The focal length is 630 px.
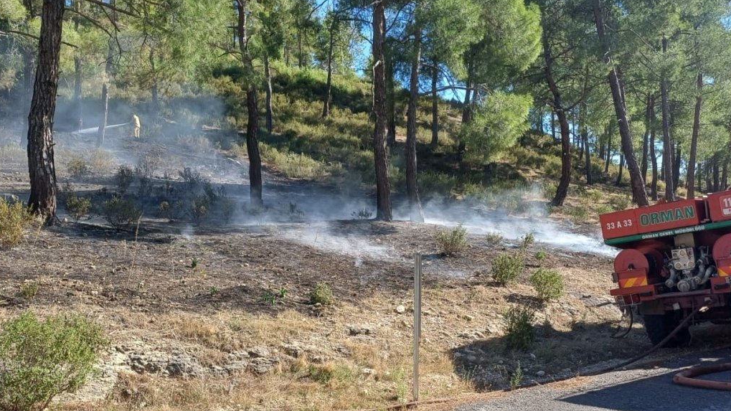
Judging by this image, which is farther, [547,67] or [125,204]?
[547,67]

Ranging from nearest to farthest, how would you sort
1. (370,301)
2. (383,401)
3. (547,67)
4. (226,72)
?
1. (383,401)
2. (370,301)
3. (547,67)
4. (226,72)

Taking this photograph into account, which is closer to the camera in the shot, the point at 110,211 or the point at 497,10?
the point at 110,211

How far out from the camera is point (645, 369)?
7.33 meters

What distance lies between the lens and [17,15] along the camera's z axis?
57.0ft

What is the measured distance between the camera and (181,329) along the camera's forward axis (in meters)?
6.77

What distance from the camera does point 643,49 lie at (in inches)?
859

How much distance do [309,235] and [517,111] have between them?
821cm

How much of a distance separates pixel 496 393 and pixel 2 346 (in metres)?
4.54

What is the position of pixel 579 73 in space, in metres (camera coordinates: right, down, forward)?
(7.58, -4.69, 22.37)

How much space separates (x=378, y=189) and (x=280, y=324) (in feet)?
29.4

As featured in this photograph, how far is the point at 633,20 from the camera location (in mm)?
19654

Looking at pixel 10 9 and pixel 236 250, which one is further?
pixel 10 9

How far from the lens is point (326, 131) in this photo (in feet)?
110

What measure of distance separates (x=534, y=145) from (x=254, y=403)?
38.4 metres

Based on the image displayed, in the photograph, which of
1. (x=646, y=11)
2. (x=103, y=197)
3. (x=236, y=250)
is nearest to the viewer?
(x=236, y=250)

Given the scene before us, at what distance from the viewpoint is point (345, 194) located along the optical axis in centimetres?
2187

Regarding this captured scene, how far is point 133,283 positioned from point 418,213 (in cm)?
1036

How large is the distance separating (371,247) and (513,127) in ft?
24.6

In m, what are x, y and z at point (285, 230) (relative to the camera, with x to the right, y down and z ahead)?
(-1.72, 0.54, 13.65)

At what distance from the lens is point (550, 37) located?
22.4 metres

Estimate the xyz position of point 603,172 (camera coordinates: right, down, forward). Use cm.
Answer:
(1593, -222, 4240)

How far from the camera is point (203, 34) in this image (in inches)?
417
